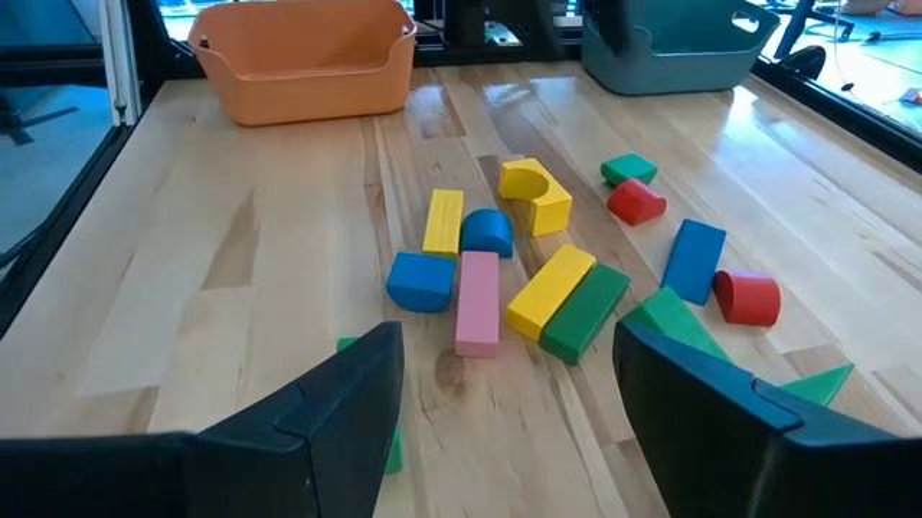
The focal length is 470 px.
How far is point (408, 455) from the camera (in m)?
0.227
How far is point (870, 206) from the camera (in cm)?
39.7
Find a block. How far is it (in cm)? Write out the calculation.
Location: (490, 294)
Opposite edges: (457, 304), (499, 304)
Size in the image = 499 - 457 = 42 px
True size ≈ 2.5 cm
Distance = focal length × true size / size in the image = 470 × 2.5 / 42 = 28.0 cm
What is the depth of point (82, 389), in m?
0.245
